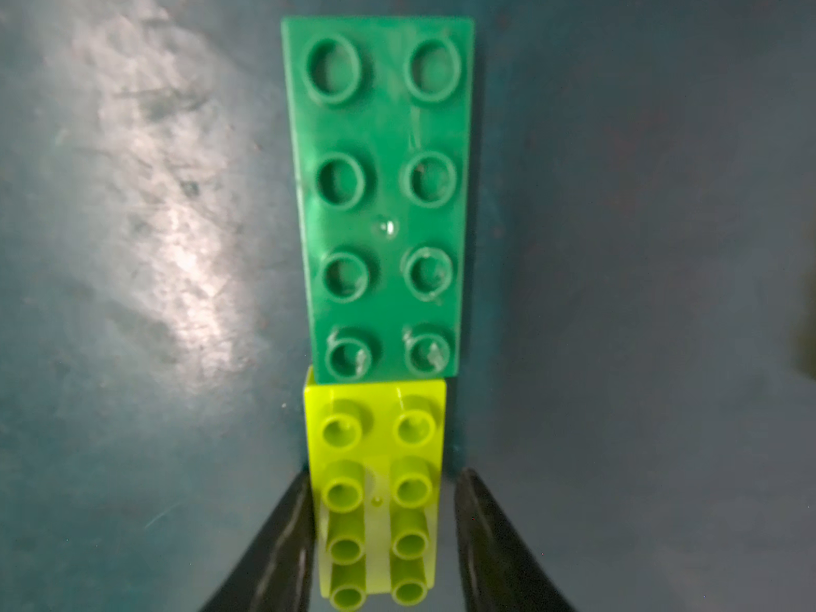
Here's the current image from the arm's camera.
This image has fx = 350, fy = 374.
The distance separating the dark green brick located at (381, 195) from the fingertips is 0.075m.
The photo places the lime brick located at (376, 475) at a depth of 0.087m.
For the TCP to aim directly at the lime brick located at (376, 475), the required in-plane correction is 0.001m right and 0.012m up.
